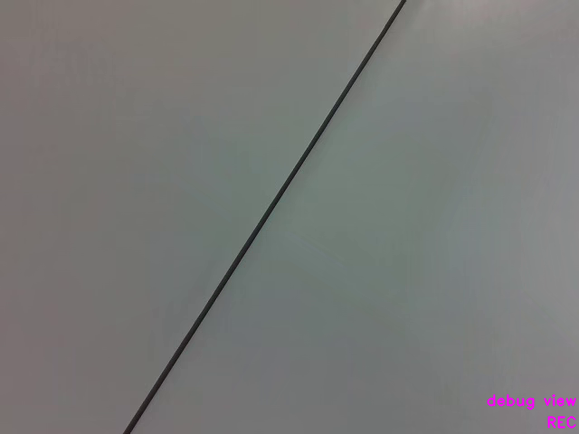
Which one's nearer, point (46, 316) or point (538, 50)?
Point (46, 316)
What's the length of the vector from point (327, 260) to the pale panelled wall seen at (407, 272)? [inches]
1.9 inches
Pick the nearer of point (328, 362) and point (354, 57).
Point (328, 362)
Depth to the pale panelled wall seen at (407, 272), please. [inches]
13.0 inches
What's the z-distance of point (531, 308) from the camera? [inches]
13.0 inches
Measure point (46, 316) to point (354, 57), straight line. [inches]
9.4 inches
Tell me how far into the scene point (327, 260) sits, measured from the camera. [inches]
12.8 inches
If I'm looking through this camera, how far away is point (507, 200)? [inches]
13.7 inches
